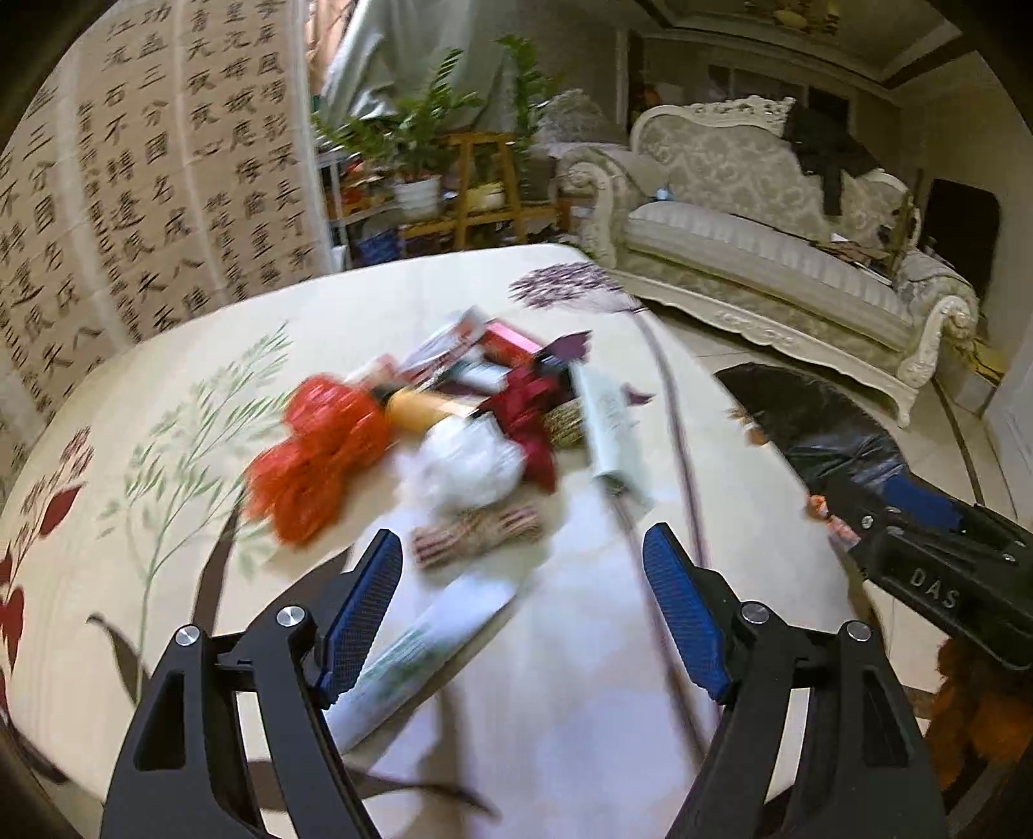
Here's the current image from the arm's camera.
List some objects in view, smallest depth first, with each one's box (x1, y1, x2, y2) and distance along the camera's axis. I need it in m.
- white green tube: [324, 571, 518, 754]; 0.138 m
- white plastic bag: [418, 414, 525, 512]; 0.144 m
- striped fabric bow: [412, 505, 542, 568]; 0.152 m
- red plastic bag: [246, 375, 391, 545]; 0.166 m
- dark red cloth: [483, 367, 562, 494]; 0.188 m
- orange tube: [373, 387, 476, 435]; 0.196 m
- black trash bag: [717, 363, 908, 494]; 0.377 m
- green potted plant: [314, 48, 483, 221]; 0.951 m
- beige floral sofa: [560, 97, 978, 427]; 1.305 m

